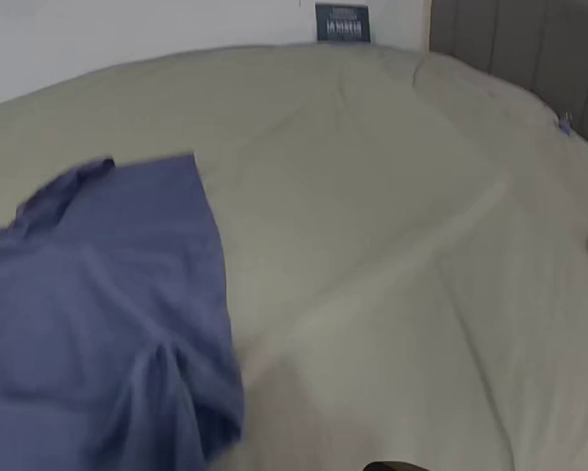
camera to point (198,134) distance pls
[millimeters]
It's about 510 millimeters away.
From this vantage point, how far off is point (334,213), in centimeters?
It's about 38.5 centimeters away.
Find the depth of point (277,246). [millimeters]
Point (277,246) sits about 341 millimeters away.
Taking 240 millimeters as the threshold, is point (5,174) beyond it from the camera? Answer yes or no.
Yes
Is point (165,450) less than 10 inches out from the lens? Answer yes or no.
Yes
